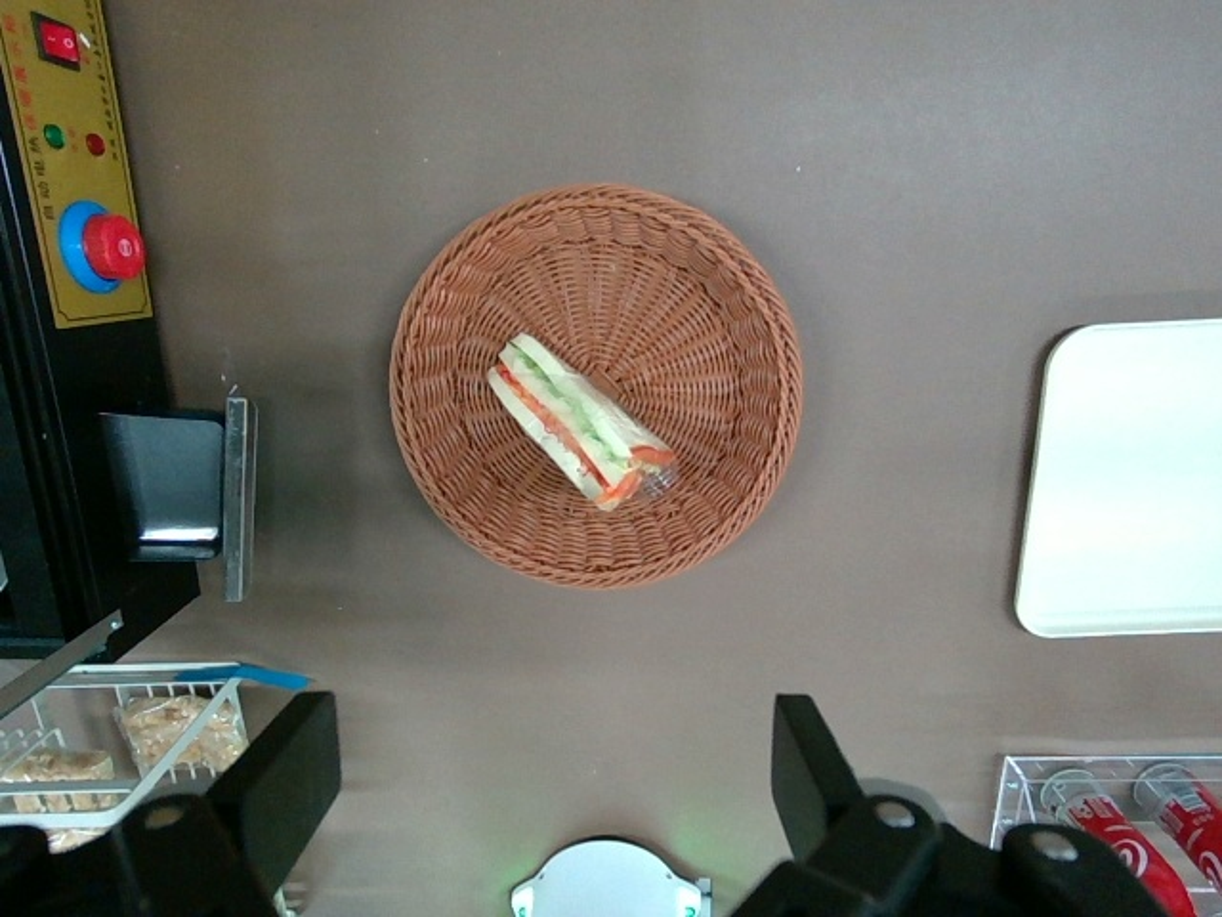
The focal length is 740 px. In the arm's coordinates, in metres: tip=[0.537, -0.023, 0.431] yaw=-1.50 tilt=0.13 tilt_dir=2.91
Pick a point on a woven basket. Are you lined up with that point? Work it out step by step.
Woven basket: at (716, 287)
Where the gripper would land: (617, 380)
Error right in the picture ≈ 0.072 m
Error up in the picture ≈ 0.067 m
Picture right, in the arm's axes = (cos(yaw), sin(yaw)) = (cos(-1.50), sin(-1.50)) = (0.071, -0.997)
Picture up, in the arm's axes = (-sin(yaw), cos(yaw)) = (0.997, 0.071)
Move = error right × picture right + error up × picture up = 0.072 × (0.071, -0.997) + 0.067 × (0.997, 0.071) = (0.072, -0.067) m
Target = tip + move = (0.537, -0.023) + (0.072, -0.067) = (0.609, -0.090) m
Distance to move = √(0.072² + (-0.067)²) = 0.098 m
Lined up (within 0.02 m)? 0.098 ≥ 0.02, so no
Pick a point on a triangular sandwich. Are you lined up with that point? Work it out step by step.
Triangular sandwich: at (577, 423)
Where the gripper would land: (617, 380)
Error right in the picture ≈ -0.025 m
Error up in the picture ≈ -0.015 m
Picture right, in the arm's axes = (cos(yaw), sin(yaw)) = (cos(-1.50), sin(-1.50)) = (0.071, -0.997)
Picture up, in the arm's axes = (-sin(yaw), cos(yaw)) = (0.997, 0.071)
Move = error right × picture right + error up × picture up = -0.025 × (0.071, -0.997) + (-0.015) × (0.997, 0.071) = (-0.017, 0.024) m
Target = tip + move = (0.537, -0.023) + (-0.017, 0.024) = (0.520, 0.001) m
Distance to move = √((-0.017)² + 0.024²) = 0.029 m
Lined up (within 0.02 m)? 0.029 ≥ 0.02, so no
